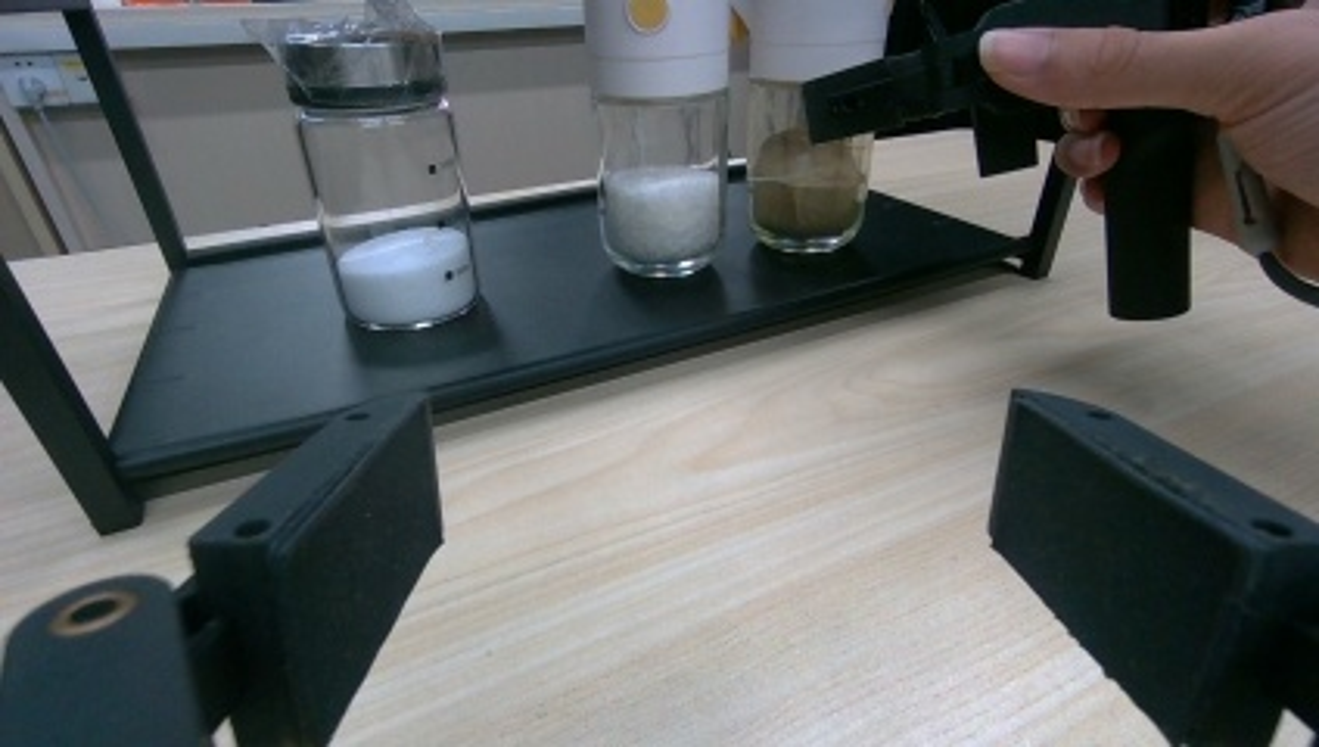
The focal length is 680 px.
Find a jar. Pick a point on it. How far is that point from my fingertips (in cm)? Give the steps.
Where the fingertips would meet: at (716, 419), depth ≈ 11.4 cm
Jar: at (365, 79), depth ≈ 22.7 cm
Ahead = object depth − fingertip depth = 22.7 − 11.4 = 11.3 cm
Right of the fingertips ≈ -10.9 cm
Down from the fingertips ≈ -10.7 cm
Straight-line distance = √(ahead² + right² + down²) = √(11.3² + (-10.9)² + (-10.7)²) = 19.0 cm
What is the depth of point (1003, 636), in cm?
15.3
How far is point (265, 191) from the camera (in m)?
1.42
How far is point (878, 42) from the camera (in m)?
0.29
